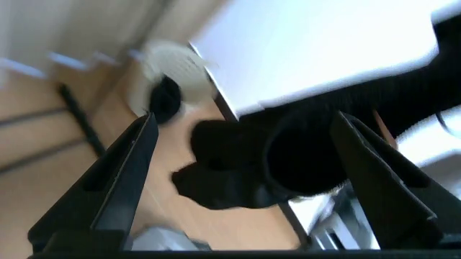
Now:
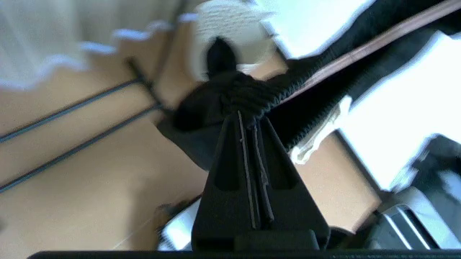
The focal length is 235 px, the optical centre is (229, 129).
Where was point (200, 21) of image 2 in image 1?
[147, 62]
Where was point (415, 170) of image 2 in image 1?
[334, 202]
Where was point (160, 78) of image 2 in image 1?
[96, 111]
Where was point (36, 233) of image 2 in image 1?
out of view
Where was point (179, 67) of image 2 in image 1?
[118, 102]
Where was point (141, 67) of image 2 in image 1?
[75, 96]
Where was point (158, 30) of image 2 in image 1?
[100, 63]
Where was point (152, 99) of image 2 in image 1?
[82, 132]
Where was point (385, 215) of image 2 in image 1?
[317, 239]
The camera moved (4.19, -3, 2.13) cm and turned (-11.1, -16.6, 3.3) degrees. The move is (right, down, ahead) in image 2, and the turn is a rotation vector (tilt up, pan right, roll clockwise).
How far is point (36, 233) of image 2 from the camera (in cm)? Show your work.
Same point in image 1: out of view, so can't triangulate
Estimated depth ≈ 81.5 cm
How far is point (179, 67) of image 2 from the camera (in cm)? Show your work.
Same point in image 1: (118, 102)
Lens distortion: small
Corrected for the turn = (118, 102) rotated by (11.1, 16.6, -3.3) degrees = (188, 63)
Parallax in x = 188 - 179 = 9 px, too small to triangulate
Estimated depth ≈ 131.0 cm
